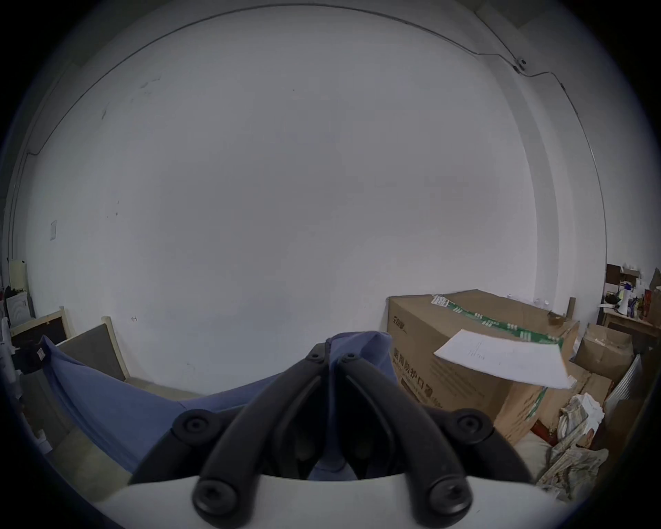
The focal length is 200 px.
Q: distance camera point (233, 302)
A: In camera coordinates, point (233, 302) has a depth of 705 mm.
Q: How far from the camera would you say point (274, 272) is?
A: The z-distance from the camera to point (274, 272) is 717 mm.
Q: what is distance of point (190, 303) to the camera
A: The distance between the lens and point (190, 303) is 679 mm.
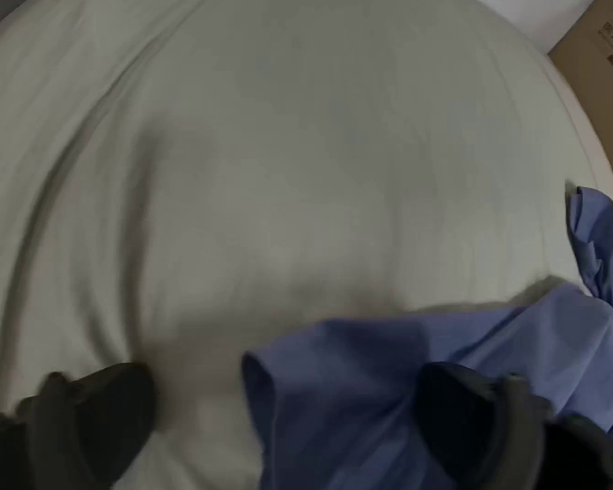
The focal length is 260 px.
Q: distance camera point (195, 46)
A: In camera coordinates, point (195, 46) has a depth of 94 mm.
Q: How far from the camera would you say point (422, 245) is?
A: The z-distance from the camera to point (422, 245) is 87 mm.
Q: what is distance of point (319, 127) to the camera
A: The distance between the lens and point (319, 127) is 91 mm.
